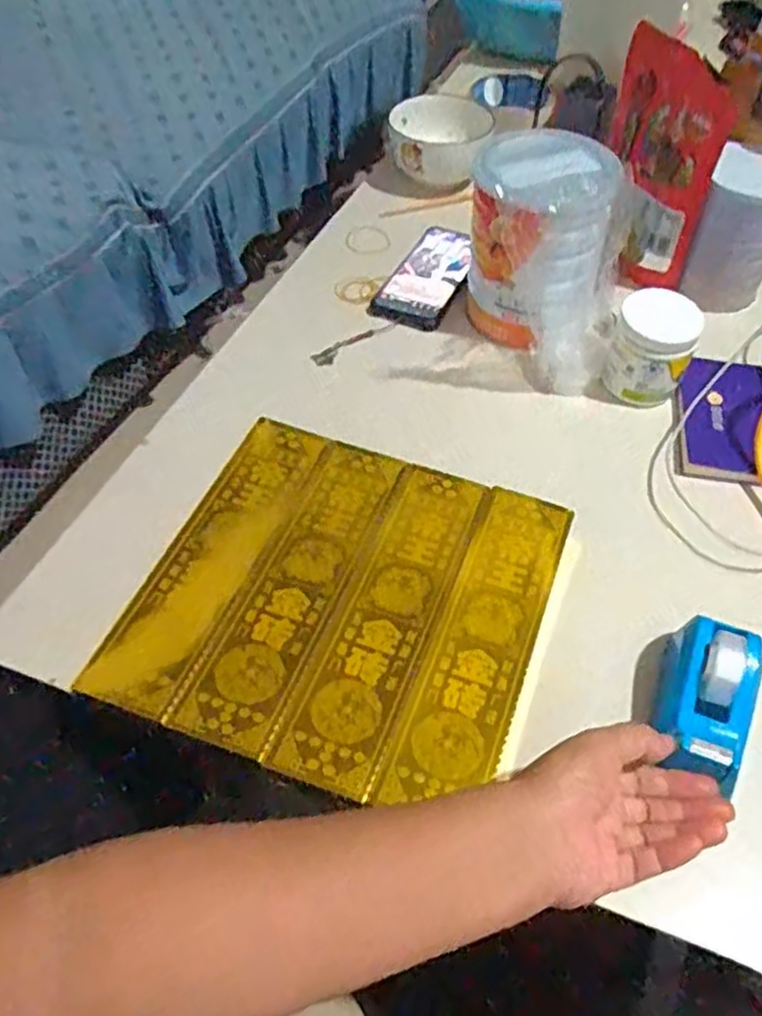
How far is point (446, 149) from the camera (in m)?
0.831
